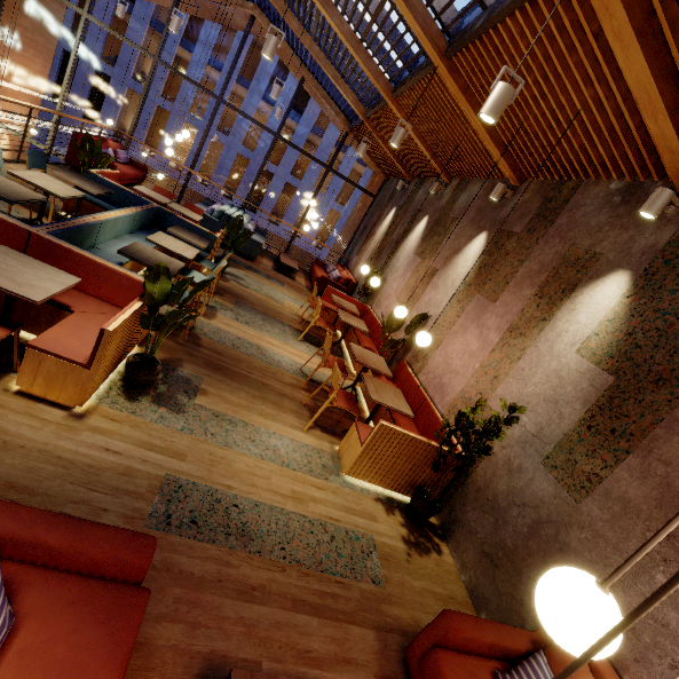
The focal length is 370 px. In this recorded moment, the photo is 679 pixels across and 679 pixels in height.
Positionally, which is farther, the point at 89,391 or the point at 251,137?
the point at 251,137

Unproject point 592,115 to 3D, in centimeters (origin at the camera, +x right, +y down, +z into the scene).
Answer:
(258, -229, 369)

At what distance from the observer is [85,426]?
2.93 metres

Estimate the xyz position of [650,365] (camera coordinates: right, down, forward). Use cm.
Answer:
(251, 21, 297)

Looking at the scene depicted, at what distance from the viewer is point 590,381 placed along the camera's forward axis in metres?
3.36

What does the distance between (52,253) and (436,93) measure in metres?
5.79

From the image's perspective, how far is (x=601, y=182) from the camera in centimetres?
420

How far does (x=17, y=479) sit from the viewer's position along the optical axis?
7.70 feet

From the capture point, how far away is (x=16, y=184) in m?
4.27

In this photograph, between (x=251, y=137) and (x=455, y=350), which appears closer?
(x=455, y=350)

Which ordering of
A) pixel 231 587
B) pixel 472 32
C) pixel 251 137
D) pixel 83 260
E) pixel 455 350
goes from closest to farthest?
pixel 231 587 → pixel 83 260 → pixel 472 32 → pixel 455 350 → pixel 251 137

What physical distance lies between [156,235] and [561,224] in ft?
18.0

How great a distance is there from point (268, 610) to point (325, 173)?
12.8m

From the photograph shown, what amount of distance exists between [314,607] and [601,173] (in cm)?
515

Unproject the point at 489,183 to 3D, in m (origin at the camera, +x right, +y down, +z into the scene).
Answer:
(2.67, -2.78, 6.46)

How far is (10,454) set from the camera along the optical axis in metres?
2.45

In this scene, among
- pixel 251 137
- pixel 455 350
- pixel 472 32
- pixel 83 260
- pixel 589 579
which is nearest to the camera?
pixel 589 579

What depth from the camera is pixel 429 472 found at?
13.9ft

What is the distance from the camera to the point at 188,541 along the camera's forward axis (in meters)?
2.59

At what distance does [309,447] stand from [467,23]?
18.2ft

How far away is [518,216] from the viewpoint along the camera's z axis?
532cm

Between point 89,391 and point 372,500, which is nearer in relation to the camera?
point 89,391

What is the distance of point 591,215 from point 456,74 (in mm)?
2633
